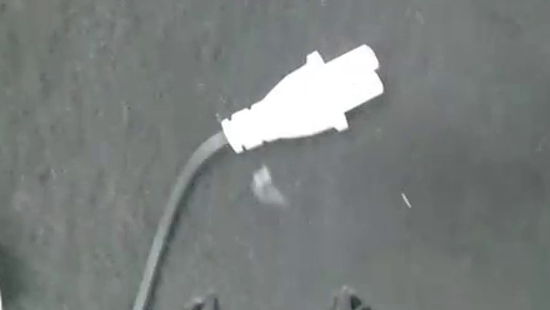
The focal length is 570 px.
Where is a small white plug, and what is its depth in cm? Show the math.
Pixel: (311, 100)
Endpoints: (240, 110), (380, 80)
Apparent size = √((380 − 240)² + (110 − 80)²) = 143 px
Actual size ≈ 4.8 cm
Distance from the camera = focal length × actual size / apparent size = 570 × 4.8 / 143 = 19.1 cm
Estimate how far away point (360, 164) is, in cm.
19.6
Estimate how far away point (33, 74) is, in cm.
18.6
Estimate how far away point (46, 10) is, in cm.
18.4
